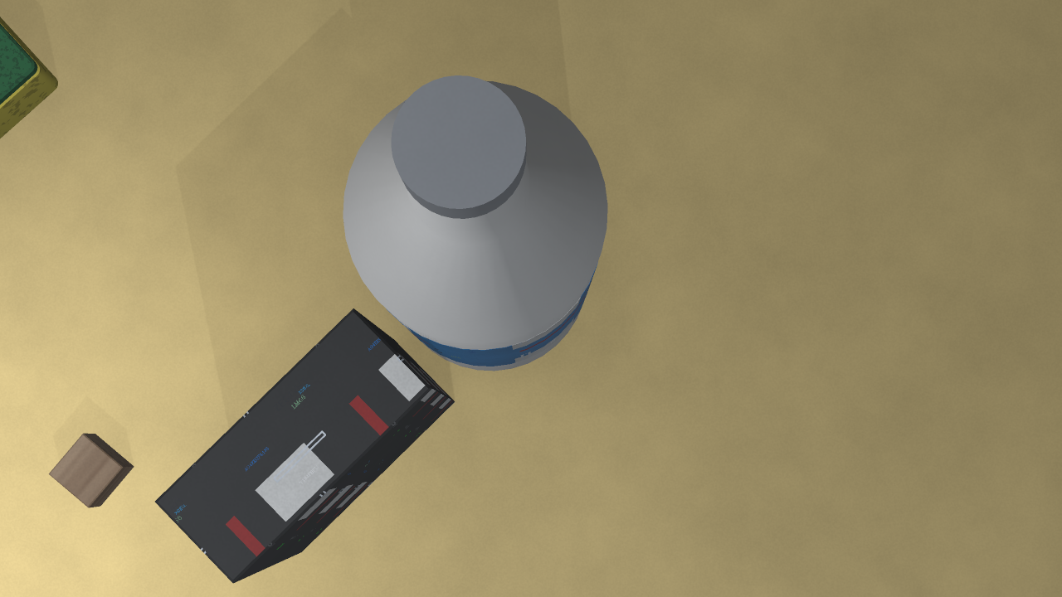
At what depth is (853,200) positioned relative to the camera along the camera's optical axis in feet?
2.278

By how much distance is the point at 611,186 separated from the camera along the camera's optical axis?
695mm

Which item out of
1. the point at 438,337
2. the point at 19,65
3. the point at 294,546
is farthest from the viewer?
the point at 19,65

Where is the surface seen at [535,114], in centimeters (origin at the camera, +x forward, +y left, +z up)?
(49.0, -0.1, 5.1)

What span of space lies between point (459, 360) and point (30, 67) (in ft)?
0.649

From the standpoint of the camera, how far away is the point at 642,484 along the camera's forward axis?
0.685 metres

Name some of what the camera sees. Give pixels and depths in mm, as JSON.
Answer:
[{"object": "bottle", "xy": [477, 220], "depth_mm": 418}, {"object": "box", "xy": [305, 449], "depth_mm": 529}]

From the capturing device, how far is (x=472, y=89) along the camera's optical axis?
393mm

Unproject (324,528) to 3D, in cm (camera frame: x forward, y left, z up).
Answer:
(67.8, 7.9, -8.8)

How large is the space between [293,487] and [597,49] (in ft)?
0.823

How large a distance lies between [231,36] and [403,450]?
178 millimetres

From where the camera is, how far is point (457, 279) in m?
0.471

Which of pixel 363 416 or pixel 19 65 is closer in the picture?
pixel 363 416

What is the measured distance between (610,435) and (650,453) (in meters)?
0.017

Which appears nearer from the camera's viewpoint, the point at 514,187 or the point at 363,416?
the point at 514,187

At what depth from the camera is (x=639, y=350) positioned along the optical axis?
2.263 ft

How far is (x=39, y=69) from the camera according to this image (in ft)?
2.200

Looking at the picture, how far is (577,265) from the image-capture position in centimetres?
49.5
